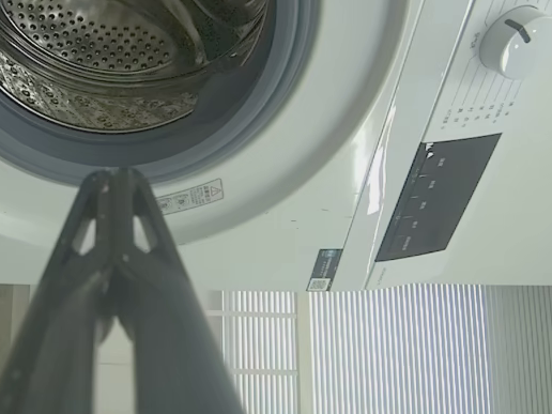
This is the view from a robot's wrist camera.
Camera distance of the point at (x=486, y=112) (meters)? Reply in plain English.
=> From the viewpoint of this photo, the point at (x=486, y=112) is 0.545 meters away.
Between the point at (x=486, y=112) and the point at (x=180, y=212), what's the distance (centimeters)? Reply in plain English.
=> The straight-line distance between the point at (x=486, y=112) and the point at (x=180, y=212) is 30.3 centimeters.
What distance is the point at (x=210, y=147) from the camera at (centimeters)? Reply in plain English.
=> The camera is separated from the point at (x=210, y=147) by 51.0 centimeters.
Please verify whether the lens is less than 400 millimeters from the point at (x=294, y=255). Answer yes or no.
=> No
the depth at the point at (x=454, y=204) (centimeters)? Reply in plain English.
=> The depth of the point at (x=454, y=204) is 61.6 centimeters.
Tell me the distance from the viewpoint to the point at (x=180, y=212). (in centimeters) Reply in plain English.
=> The z-distance from the camera to the point at (x=180, y=212) is 55.4 centimeters.
